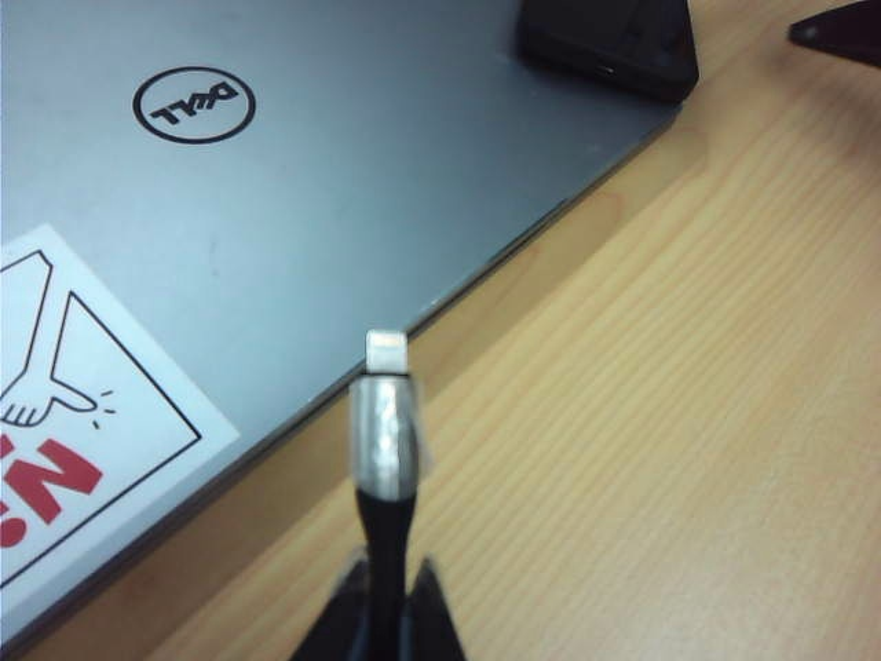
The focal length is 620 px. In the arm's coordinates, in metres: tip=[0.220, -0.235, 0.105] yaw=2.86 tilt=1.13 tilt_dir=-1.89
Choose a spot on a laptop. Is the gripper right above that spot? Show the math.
Laptop: at (245, 185)
Going straight down, the gripper lands at: (391, 582)
Error right in the image ≈ -0.057 m
Error up in the image ≈ 0.133 m
Image right, in the arm's axes = (cos(yaw), sin(yaw)) = (cos(2.86), sin(2.86)) = (-0.961, 0.278)
Image up, in the arm's axes = (-sin(yaw), cos(yaw)) = (-0.278, -0.961)
Move = error right · image right + error up · image up = -0.057 · (-0.961, 0.278) + 0.133 · (-0.278, -0.961) = (0.018, -0.144) m
Target = tip + move = (0.220, -0.235) + (0.018, -0.144) = (0.238, -0.379) m
Length of the move = √(0.018² + (-0.144)²) = 0.145 m
Lined up (within 0.02 m)? 0.145 ≥ 0.02, so no
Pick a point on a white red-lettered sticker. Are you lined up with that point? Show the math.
White red-lettered sticker: at (105, 426)
Going straight down, the gripper lands at: (391, 582)
Error right in the image ≈ -0.074 m
Error up in the image ≈ 0.047 m
Image right, in the arm's axes = (cos(yaw), sin(yaw)) = (cos(2.86), sin(2.86)) = (-0.961, 0.278)
Image up, in the arm's axes = (-sin(yaw), cos(yaw)) = (-0.278, -0.961)
Move = error right · image right + error up · image up = -0.074 · (-0.961, 0.278) + 0.047 · (-0.278, -0.961) = (0.058, -0.066) m
Target = tip + move = (0.220, -0.235) + (0.058, -0.066) = (0.278, -0.301) m
Length of the move = √(0.058² + (-0.066)²) = 0.088 m
Lined up (within 0.02 m)? 0.088 ≥ 0.02, so no
